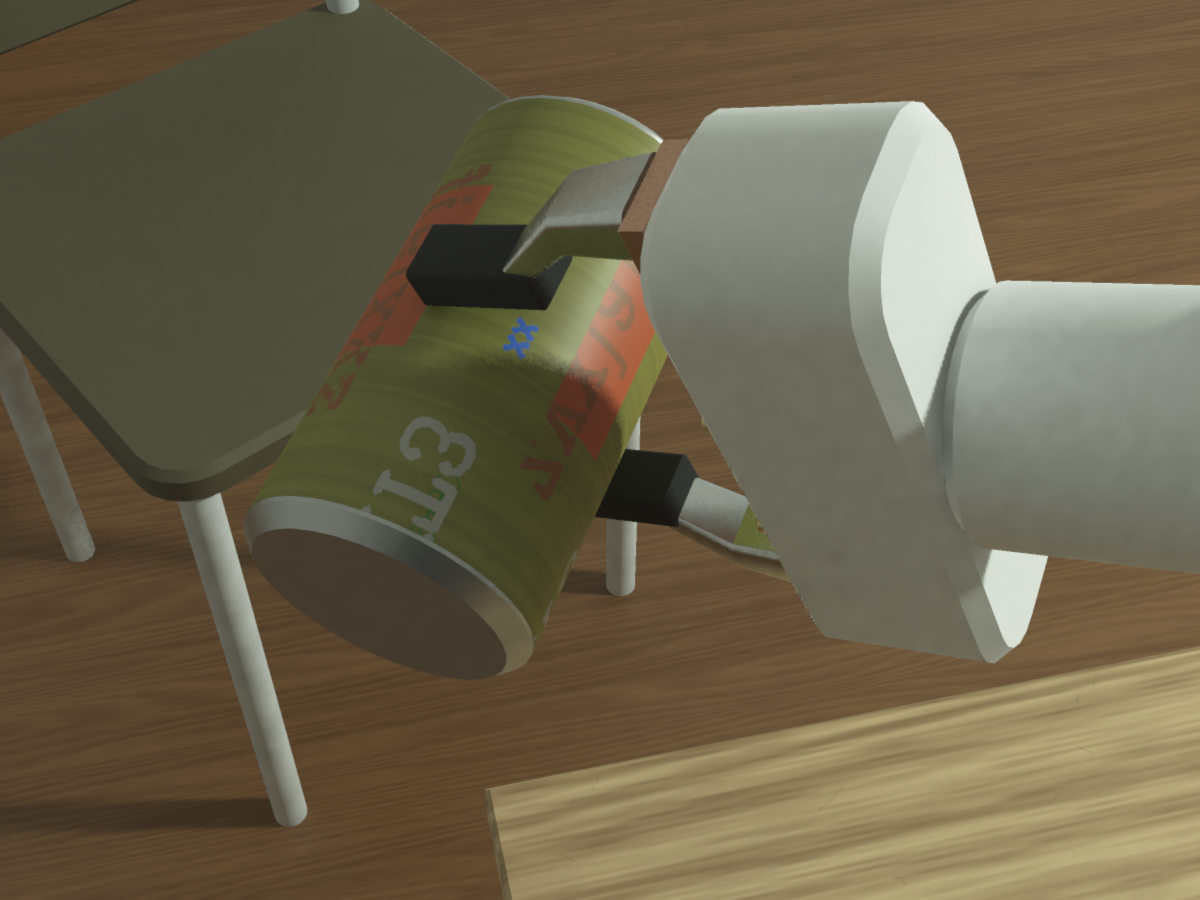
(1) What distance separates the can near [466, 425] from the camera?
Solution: 30 cm.
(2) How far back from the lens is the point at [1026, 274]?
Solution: 181 cm.
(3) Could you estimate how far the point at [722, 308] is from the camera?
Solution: 25 cm.
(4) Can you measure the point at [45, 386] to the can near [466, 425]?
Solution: 149 cm.
